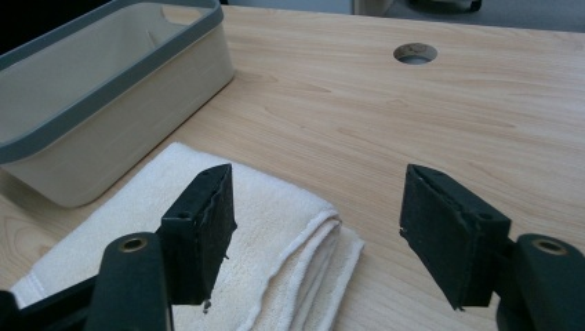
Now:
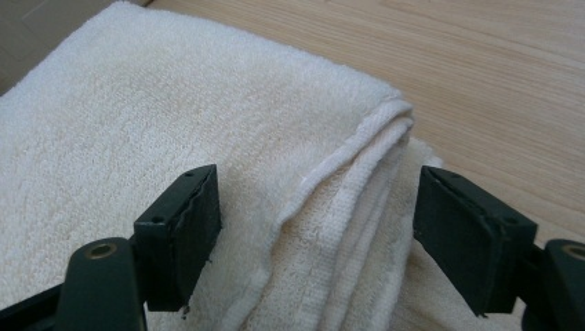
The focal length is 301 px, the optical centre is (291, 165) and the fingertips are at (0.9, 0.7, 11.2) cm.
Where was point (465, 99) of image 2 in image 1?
[388, 199]
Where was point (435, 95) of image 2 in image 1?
[370, 195]
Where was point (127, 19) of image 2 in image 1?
[184, 159]
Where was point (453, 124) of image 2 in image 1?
[379, 217]
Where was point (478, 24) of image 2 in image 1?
[398, 146]
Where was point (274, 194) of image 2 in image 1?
[265, 262]
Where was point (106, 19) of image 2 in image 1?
[171, 158]
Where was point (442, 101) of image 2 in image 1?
[374, 199]
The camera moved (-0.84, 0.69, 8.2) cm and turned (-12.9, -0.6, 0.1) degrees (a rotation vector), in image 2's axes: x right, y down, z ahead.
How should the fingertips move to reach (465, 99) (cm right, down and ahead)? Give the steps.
In image 1: (388, 199)
Lens distortion: small
Corrected for the turn = (388, 199) rotated by (12.9, 0.6, -0.1) degrees = (392, 131)
Parallax in x = 392 - 465 = -73 px
Pixels from centre = 392 - 291 = 101 px
Depth = (focal length * move right - pixels from centre * move ahead) / parallax = (301 * (-0.84) - 101 * 8.2) / (-73) = (-252.84 - 828.2) / (-73) = -1081.04 / (-73) = 14.8 cm
Right of the camera = (x - centre x) * depth / focal length = (465 - 291) * 14.8 / 301 = 8.6 cm
Down from the camera = (y - centre y) * depth / focal length = (99 - 165) * 14.8 / 301 = -3.2 cm
Offset = (right, down, depth) - fingertips = (8.6, -3.2, 14.8) - (0.9, 0.7, 11.2) = (7.7, -3.9, 3.6) cm
Would closing now pinch that exact spot? no
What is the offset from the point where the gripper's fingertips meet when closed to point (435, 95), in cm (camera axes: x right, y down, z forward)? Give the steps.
In image 1: (370, 195)
Lens distortion: small
Corrected for the turn = (370, 195) rotated by (12.9, 0.6, -0.1) degrees = (374, 127)
Parallax in x = 374 - 435 = -61 px
Pixels from centre = 374 - 291 = 83 px
Depth = (focal length * move right - pixels from centre * move ahead) / parallax = (301 * (-0.84) - 83 * 8.2) / (-61) = (-252.84 - 680.6) / (-61) = -933.44 / (-61) = 15.3 cm
Right of the camera = (x - centre x) * depth / focal length = (435 - 291) * 15.3 / 301 = 7.3 cm
Down from the camera = (y - centre y) * depth / focal length = (95 - 165) * 15.3 / 301 = -3.6 cm
Offset = (right, down, depth) - fingertips = (7.3, -3.6, 15.3) - (0.9, 0.7, 11.2) = (6.4, -4.3, 4.1) cm
Would closing now pinch that exact spot? no
